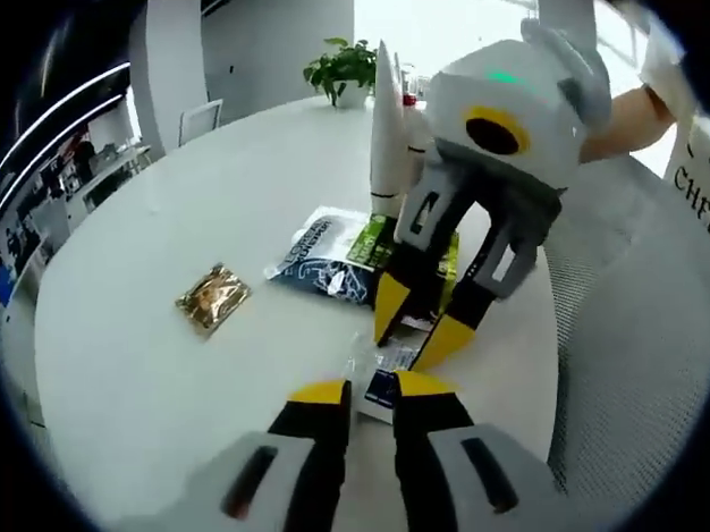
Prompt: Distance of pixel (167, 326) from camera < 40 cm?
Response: Yes.

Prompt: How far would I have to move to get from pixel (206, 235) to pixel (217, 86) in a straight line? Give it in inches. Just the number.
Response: 142.1

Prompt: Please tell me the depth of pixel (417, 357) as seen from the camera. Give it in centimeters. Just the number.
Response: 13.3

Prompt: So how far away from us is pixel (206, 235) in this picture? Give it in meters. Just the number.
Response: 0.252

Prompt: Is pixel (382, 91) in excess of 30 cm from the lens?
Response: No.

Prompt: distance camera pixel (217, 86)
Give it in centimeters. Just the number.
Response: 221.7

